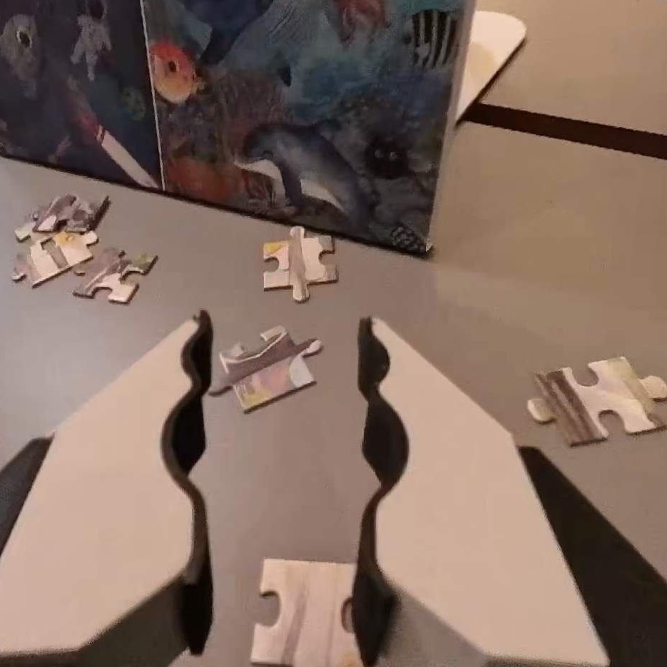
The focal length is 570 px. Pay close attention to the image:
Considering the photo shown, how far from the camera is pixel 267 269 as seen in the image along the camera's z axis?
275mm

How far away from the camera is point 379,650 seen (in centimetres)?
7.5

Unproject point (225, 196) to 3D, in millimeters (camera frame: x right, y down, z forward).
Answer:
(-58, -70, 303)

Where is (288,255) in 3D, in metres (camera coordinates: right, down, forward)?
(-0.023, -0.036, 0.278)

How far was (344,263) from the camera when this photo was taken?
0.27 m

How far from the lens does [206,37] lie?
0.27 m

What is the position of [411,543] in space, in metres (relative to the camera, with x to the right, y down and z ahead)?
(0.010, 0.028, 0.075)

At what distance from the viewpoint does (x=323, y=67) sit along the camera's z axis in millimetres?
248

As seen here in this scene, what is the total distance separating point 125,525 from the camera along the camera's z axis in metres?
0.07

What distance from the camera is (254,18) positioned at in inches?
9.89

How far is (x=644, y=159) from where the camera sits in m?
0.30

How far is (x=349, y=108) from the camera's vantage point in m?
0.25

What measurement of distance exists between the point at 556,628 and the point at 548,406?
0.16 meters
